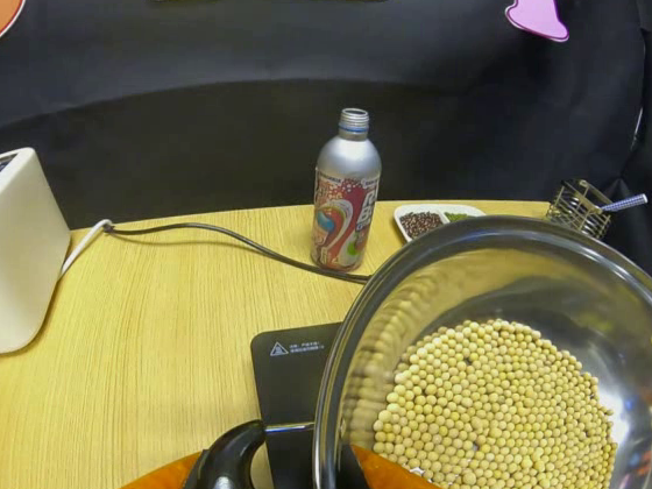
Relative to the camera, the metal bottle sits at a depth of 28.6 centimeters.
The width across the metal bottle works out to 5.4 centimeters.
